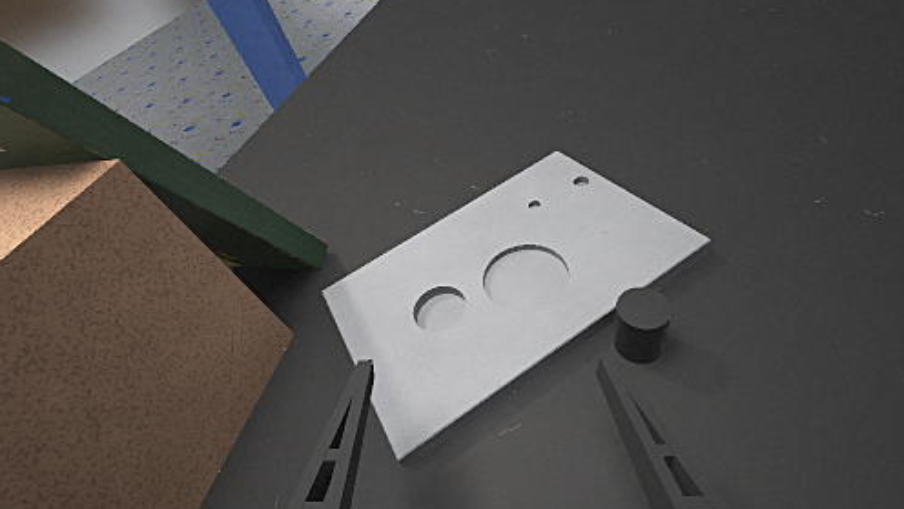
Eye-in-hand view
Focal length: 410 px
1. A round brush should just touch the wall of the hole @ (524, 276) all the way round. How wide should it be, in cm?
3.6
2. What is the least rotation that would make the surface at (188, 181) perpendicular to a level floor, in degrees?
0
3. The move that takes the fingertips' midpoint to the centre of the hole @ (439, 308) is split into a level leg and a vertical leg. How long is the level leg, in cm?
5.4
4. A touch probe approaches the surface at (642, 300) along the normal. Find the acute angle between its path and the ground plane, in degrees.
90
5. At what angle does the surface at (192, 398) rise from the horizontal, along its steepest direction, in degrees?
90
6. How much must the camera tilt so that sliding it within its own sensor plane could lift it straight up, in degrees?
46
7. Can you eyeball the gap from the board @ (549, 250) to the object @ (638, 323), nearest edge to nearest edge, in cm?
0.4
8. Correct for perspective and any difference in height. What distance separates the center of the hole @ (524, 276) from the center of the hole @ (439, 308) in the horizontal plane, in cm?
3.9
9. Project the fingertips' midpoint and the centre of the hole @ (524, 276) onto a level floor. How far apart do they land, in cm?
6.0
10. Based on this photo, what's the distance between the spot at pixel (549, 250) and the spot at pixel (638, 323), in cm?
5.8
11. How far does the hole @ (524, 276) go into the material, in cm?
0.4
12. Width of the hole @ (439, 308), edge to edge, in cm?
2.3
